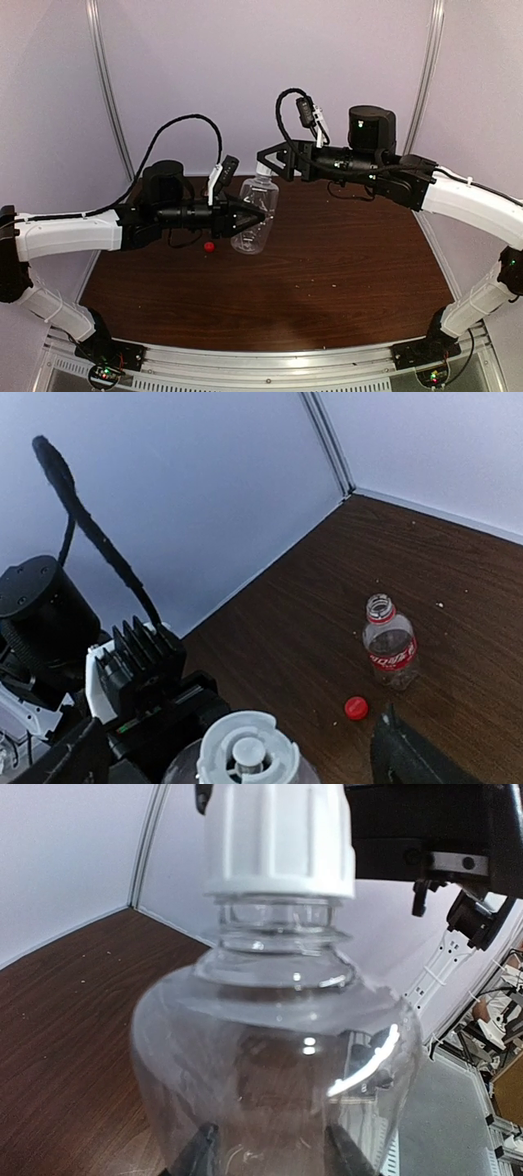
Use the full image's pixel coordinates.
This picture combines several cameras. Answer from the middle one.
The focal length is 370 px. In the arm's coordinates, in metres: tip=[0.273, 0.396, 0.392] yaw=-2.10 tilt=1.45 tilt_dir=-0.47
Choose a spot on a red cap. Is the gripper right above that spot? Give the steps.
Red cap: pixel (355, 708)
Where the gripper would land: (256, 754)
Offset right in the picture ≈ -0.010 m (measured in the arm's xy plane; from this camera angle, the point appears right of the landing spot)
Offset up in the picture ≈ 0.206 m
Picture right, in the arm's axes = (cos(yaw), sin(yaw)) = (cos(-2.10), sin(-2.10)) = (-0.505, -0.863)
Picture up, in the arm's axes = (-sin(yaw), cos(yaw)) = (0.863, -0.505)
Move = offset right · picture right + offset up · picture up = -0.010 · (-0.505, -0.863) + 0.206 · (0.863, -0.505) = (0.183, -0.095) m
Target = tip + move = (0.273, 0.396) + (0.183, -0.095) = (0.456, 0.301) m
Distance to move = √(0.183² + (-0.095)²) = 0.206 m
Lined up (within 0.02 m)? 0.206 ≥ 0.02, so no
